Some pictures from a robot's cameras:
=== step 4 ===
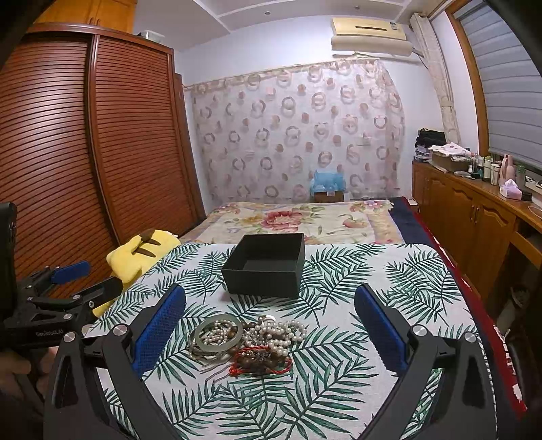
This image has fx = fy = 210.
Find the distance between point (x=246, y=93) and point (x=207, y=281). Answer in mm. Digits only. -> 2177
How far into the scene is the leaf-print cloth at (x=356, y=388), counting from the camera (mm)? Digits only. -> 171
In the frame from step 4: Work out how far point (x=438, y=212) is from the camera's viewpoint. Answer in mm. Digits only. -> 1365
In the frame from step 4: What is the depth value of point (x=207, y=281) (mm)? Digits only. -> 411
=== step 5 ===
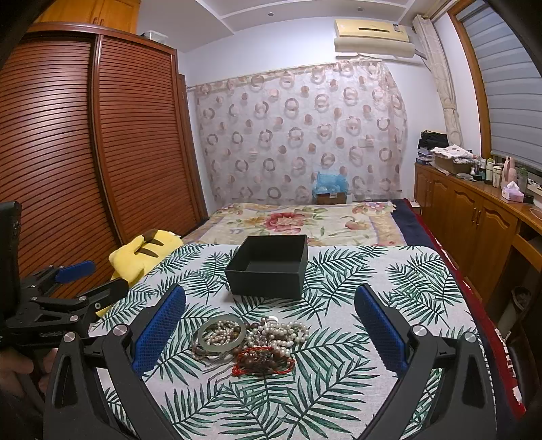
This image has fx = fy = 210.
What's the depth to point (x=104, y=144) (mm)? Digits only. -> 705
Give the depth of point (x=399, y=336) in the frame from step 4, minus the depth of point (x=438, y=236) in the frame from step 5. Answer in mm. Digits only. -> -1335
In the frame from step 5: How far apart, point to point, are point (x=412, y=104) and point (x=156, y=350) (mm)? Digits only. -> 2536
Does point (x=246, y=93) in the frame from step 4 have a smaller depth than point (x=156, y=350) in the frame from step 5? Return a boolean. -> false
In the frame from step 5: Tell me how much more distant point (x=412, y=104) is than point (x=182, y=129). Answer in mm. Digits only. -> 237
